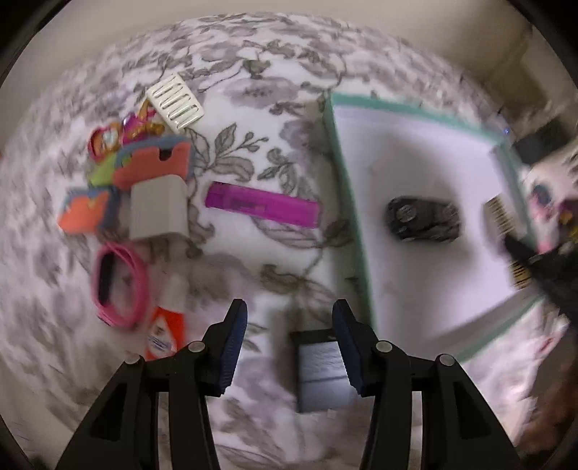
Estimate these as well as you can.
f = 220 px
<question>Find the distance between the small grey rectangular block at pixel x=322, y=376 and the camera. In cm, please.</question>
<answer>12.2</answer>
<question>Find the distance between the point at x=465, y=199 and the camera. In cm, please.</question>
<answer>17.8</answer>
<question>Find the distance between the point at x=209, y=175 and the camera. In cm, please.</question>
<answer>16.0</answer>
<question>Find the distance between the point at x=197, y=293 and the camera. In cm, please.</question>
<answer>14.3</answer>
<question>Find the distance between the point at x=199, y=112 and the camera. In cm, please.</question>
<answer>14.6</answer>
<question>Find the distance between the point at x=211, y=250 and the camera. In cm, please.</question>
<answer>15.0</answer>
